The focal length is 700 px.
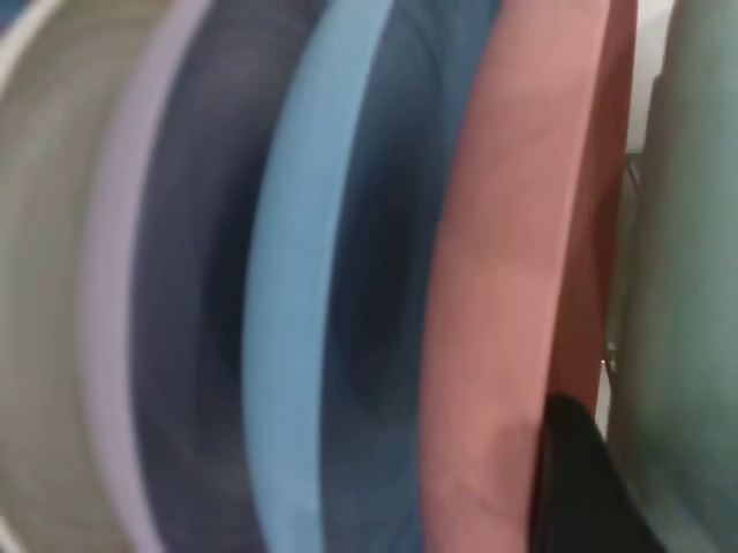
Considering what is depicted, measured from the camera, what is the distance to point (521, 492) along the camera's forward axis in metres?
0.095

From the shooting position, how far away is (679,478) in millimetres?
121

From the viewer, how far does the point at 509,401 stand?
0.324ft

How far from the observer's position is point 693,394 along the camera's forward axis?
0.388 feet

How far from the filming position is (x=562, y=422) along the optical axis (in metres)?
0.103

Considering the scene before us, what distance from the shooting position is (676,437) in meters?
0.121

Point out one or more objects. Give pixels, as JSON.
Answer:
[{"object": "green plate", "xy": [693, 288]}, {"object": "salmon plate", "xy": [507, 288]}]

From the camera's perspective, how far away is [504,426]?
9.9 centimetres

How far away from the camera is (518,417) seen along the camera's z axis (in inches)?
3.87
